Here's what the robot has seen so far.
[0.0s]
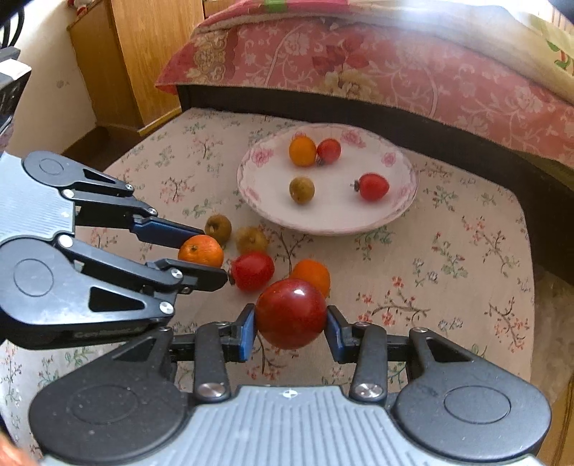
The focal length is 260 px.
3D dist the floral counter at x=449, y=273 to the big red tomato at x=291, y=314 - 168 millimeters
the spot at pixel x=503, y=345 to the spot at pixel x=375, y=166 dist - 232 millimeters
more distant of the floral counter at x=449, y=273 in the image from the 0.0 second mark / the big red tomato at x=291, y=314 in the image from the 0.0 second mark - the floral counter
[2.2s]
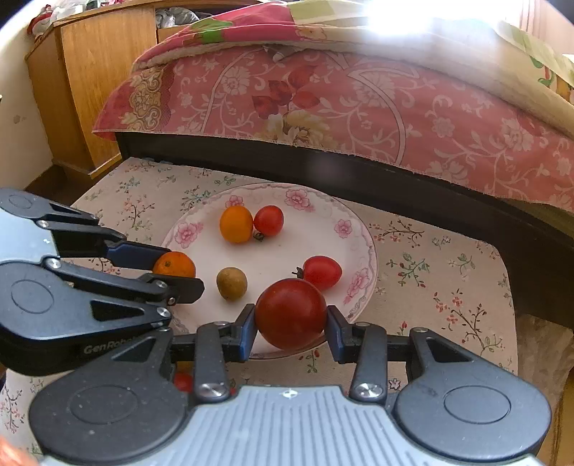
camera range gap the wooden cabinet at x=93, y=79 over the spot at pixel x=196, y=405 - 439 millimeters
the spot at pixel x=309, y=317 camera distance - 124 millimeters
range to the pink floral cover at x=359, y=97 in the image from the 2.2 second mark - 237 millimeters
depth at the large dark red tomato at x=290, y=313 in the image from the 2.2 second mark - 123 millimeters
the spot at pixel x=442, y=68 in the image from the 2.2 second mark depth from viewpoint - 195 millimeters
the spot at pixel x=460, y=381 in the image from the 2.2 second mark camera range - 53 millimeters
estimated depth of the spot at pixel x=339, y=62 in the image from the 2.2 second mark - 230 millimeters
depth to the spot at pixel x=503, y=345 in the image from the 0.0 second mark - 160 millimeters
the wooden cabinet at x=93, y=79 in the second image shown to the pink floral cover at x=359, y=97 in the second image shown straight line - 759 millimeters
